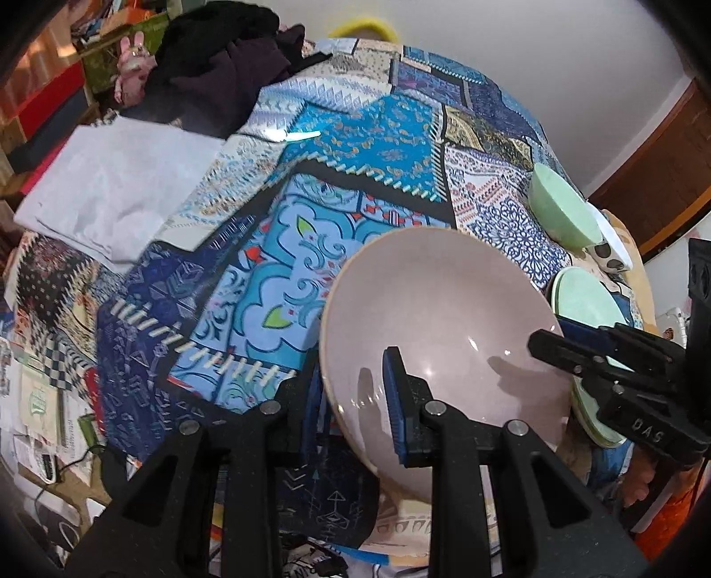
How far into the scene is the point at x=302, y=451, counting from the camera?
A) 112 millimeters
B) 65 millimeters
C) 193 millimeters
B)

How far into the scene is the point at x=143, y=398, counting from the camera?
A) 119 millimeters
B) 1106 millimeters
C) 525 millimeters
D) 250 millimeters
A)

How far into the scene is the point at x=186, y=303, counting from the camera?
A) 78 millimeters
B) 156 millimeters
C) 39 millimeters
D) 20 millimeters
B)

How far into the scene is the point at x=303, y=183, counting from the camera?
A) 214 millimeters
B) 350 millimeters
A)

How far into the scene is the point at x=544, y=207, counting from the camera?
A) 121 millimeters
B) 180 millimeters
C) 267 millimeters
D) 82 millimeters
C)

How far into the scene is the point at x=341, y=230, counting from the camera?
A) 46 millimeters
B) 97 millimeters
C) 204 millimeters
C)

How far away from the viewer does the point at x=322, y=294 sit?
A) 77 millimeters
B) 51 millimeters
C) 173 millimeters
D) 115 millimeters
C)

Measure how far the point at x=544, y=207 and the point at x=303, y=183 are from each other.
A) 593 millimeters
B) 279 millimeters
B)

